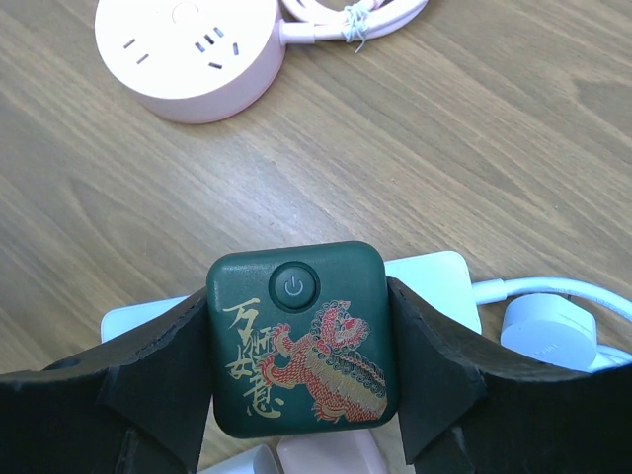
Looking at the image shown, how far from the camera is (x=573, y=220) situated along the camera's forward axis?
0.196 metres

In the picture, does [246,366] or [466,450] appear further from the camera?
[246,366]

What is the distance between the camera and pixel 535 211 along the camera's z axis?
19.9 cm

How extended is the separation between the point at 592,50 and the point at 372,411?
22.6 cm

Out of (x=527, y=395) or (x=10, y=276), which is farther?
(x=10, y=276)

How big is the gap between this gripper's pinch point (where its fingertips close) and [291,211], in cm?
7.2

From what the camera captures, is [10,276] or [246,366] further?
[10,276]

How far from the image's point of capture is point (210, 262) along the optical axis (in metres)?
0.212

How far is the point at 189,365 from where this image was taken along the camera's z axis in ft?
0.355

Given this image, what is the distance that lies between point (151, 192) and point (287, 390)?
0.517 feet

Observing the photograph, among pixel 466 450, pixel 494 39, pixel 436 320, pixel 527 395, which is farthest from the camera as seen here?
pixel 494 39

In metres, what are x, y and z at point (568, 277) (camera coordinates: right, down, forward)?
(0.125, 0.019, 0.192)

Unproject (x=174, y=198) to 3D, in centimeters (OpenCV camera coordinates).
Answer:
(-8.1, -2.3, 22.0)

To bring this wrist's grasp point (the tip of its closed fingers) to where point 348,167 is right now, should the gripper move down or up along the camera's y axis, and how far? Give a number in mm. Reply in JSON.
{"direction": "up", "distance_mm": 59}

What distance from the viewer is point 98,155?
229 mm

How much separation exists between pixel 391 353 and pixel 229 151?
15.3 cm

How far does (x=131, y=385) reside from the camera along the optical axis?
76 millimetres

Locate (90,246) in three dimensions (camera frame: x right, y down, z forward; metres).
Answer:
(-0.129, 0.004, 0.220)

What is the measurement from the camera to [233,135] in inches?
8.77

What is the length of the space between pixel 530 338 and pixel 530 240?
0.055 m

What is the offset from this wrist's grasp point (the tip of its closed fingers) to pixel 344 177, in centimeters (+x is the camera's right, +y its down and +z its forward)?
(2.0, -5.3, 6.3)

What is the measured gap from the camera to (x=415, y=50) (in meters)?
0.220

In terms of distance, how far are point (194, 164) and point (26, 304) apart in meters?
0.124

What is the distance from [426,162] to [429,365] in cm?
14.4

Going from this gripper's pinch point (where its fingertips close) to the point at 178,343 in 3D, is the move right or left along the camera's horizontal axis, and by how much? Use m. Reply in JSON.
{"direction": "left", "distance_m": 0.030}

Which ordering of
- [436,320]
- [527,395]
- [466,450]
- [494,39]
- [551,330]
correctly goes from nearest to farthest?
[527,395]
[466,450]
[436,320]
[551,330]
[494,39]

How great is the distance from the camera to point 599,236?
0.194m
